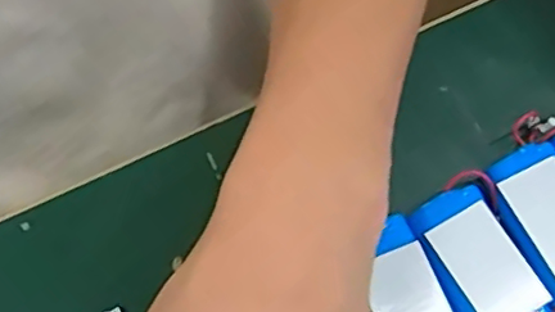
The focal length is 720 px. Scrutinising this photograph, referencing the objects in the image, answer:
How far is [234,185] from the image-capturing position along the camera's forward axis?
243 mm

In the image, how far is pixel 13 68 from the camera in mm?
282

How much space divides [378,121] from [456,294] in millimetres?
85

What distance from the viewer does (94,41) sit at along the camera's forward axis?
0.298 metres

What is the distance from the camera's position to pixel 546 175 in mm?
312

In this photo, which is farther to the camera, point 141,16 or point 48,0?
point 141,16

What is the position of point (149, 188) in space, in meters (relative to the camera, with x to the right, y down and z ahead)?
(-0.059, 0.015, 0.337)

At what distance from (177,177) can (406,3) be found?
130 millimetres

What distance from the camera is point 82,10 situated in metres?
0.281

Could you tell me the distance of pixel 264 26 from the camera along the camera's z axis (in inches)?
15.69

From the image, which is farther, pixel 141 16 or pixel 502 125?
pixel 502 125

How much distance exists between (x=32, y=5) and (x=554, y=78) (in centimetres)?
23.8

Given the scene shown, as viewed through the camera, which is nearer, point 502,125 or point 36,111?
point 36,111

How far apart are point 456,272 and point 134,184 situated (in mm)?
152

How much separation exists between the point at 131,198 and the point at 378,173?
0.133 meters

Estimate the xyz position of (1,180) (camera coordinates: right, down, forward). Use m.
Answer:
(-0.121, 0.011, 0.323)

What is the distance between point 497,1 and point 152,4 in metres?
0.179

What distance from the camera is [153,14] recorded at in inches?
12.00

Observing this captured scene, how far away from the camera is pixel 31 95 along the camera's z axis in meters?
0.298

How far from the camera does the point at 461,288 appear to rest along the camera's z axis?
0.966ft

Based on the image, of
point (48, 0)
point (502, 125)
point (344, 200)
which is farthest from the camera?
point (502, 125)

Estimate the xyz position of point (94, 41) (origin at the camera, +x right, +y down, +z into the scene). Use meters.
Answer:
(-0.074, -0.046, 0.298)

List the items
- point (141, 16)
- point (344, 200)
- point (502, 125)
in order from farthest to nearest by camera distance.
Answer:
point (502, 125)
point (141, 16)
point (344, 200)
